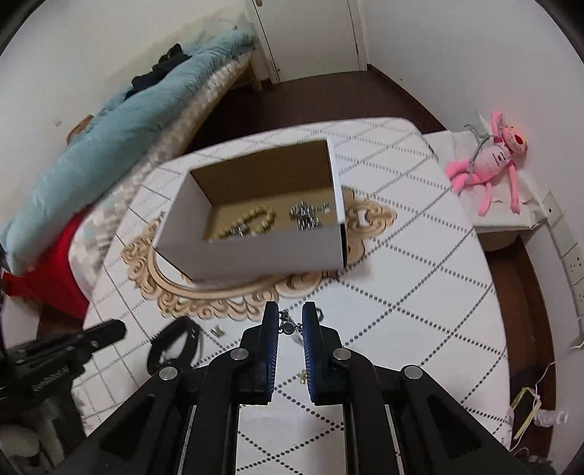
Q: Need depth of the white cardboard box seen at (254, 253) from the camera.
[a] 198 mm
[b] 95 mm
A: a
Q: Which is farther away in this picture, the teal blanket seen at (114, 132) or the round table seen at (423, 295)?
[a] the teal blanket
[b] the round table
A: a
Q: Check: point (229, 97) nearer than 1300 mm to camera?
[a] No
[b] Yes
A: a
Q: Find the depth of point (125, 91).
[a] 1239 mm
[b] 664 mm
A: a
Q: Tell me the distance between the camera and point (140, 215).
[a] 611 mm
[b] 362 mm
A: b
